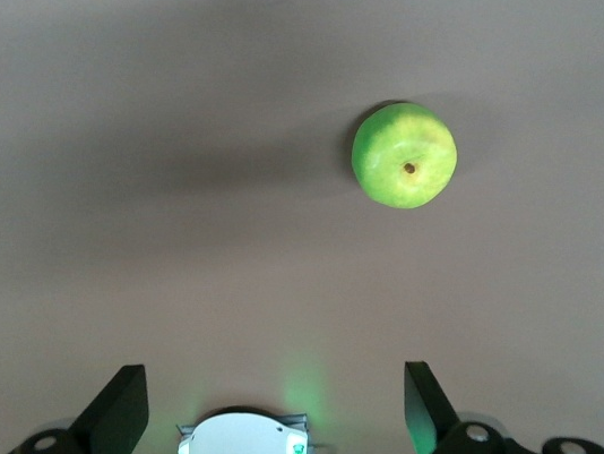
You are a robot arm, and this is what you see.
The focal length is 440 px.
ok so point 537,2 and point 112,179, which one is further away from the camera in this shot
Tell me briefly. Answer: Looks like point 112,179.
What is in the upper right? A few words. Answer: A green apple
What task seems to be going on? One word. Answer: Grasping
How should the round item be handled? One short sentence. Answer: Grip it gently around its sides so it doesn't bruise or roll away.
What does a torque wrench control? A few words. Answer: How tightly a fastener is turned
Tell me whether point 174,358 is closer to the camera than point 581,76. True or false? Answer: false
